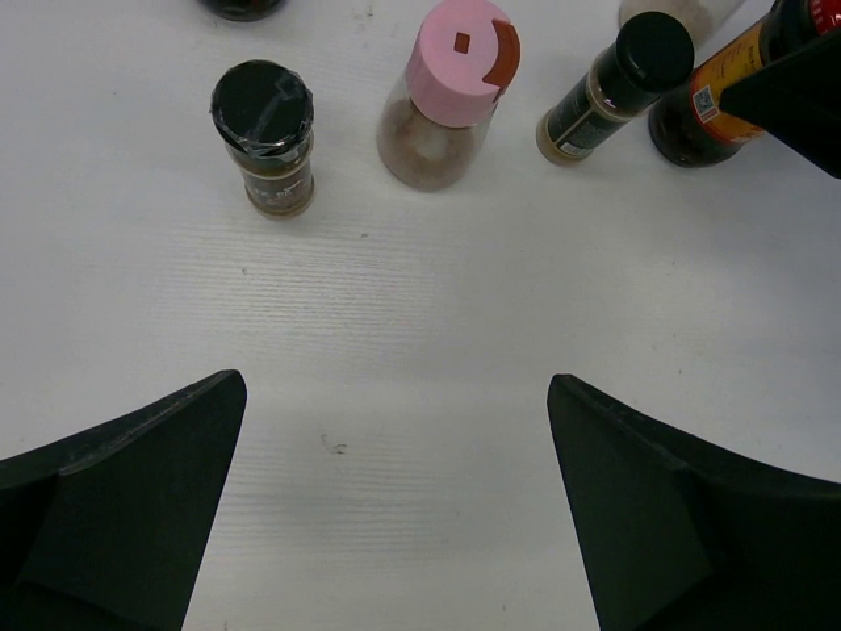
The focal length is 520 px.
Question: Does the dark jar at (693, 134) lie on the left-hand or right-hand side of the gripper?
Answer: right

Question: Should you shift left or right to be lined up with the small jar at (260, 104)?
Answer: left

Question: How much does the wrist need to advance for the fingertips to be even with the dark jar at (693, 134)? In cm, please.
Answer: 21.8 cm

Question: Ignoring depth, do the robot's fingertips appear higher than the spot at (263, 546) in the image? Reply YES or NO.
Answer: YES

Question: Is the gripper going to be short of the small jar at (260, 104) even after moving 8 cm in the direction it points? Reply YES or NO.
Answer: YES

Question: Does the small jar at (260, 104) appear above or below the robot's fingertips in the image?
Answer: above

